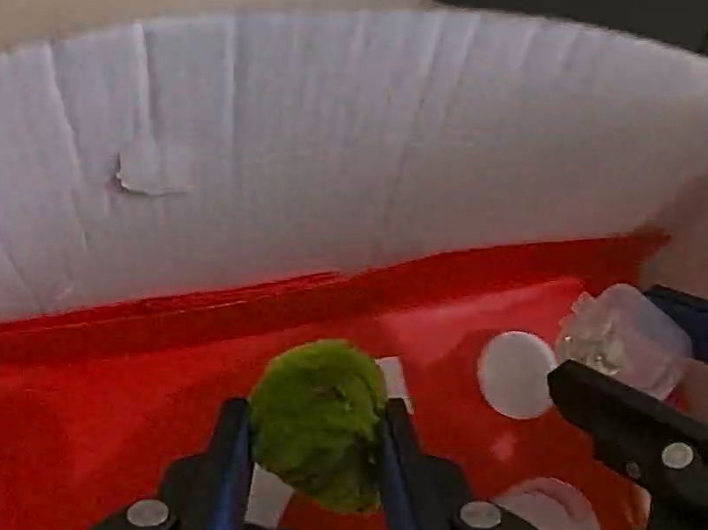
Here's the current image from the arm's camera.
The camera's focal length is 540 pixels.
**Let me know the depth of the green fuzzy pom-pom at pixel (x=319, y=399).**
The depth is 10.7 centimeters.

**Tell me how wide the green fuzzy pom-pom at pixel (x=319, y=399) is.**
roughly 2.6 centimeters

